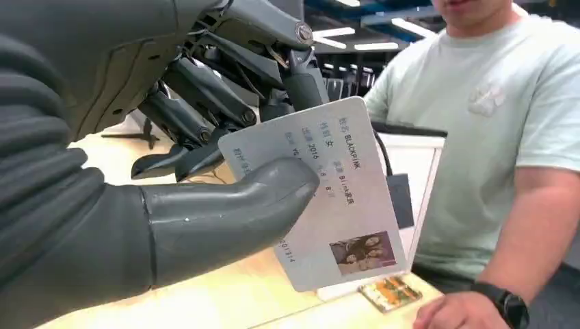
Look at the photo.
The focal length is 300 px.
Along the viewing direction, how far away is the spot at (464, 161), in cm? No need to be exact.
62
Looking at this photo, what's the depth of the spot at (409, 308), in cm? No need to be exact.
44
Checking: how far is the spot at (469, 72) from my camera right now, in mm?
620
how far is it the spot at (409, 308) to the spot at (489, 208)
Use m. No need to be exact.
0.33
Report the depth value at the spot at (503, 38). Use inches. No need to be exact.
23
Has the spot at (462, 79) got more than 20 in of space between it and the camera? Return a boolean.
true
